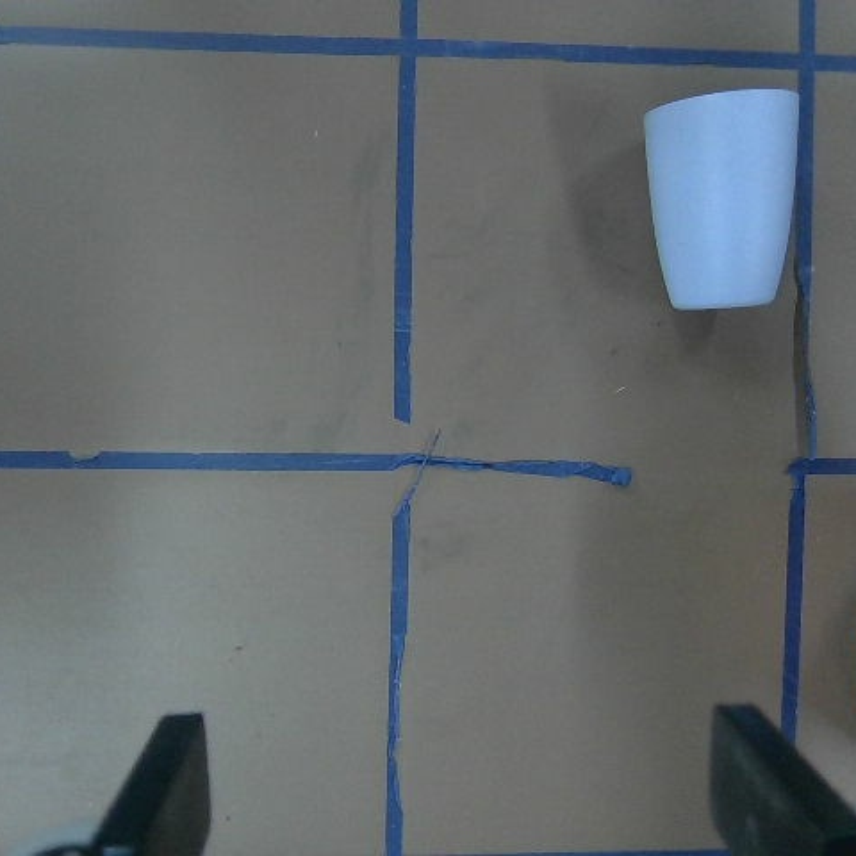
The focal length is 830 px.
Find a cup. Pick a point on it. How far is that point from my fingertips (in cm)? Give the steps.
Where the fingertips would meet: at (454, 729), depth ≈ 16.0 cm
Cup: at (723, 147), depth ≈ 41.9 cm
Ahead = object depth - fingertip depth = 41.9 - 16.0 = 25.9 cm
Right of the fingertips ≈ 15.6 cm
Down from the fingertips ≈ -20.2 cm
Total distance = √(ahead² + right² + down²) = √(25.9² + 15.6² + (-20.2)²) = 36.4 cm
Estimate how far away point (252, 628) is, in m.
0.481
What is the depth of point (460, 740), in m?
0.490
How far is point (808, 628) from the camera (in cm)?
49.8
